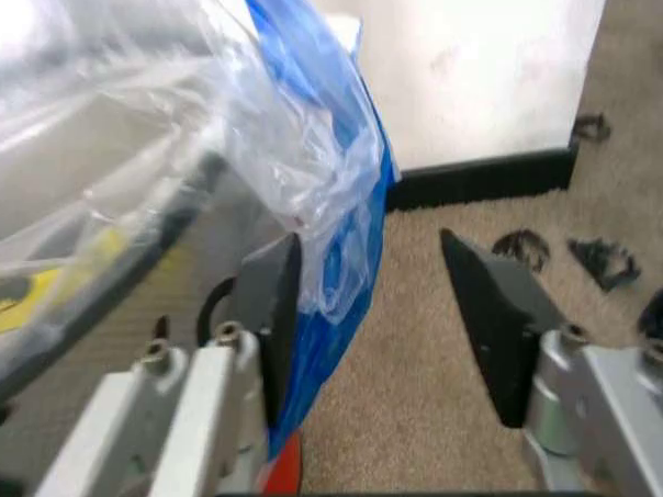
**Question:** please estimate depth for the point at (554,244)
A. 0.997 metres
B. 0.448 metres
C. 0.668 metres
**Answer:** B

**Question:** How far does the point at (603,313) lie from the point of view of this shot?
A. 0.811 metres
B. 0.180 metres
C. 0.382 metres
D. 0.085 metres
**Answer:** C

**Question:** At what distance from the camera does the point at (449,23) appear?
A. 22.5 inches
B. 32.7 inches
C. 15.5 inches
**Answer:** C

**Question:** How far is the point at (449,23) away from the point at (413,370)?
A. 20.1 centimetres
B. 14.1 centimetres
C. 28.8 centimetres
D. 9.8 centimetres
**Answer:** C

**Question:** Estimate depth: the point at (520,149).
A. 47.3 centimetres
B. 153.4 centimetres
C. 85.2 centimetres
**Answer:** A

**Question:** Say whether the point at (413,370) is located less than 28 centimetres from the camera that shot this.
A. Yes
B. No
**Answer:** B

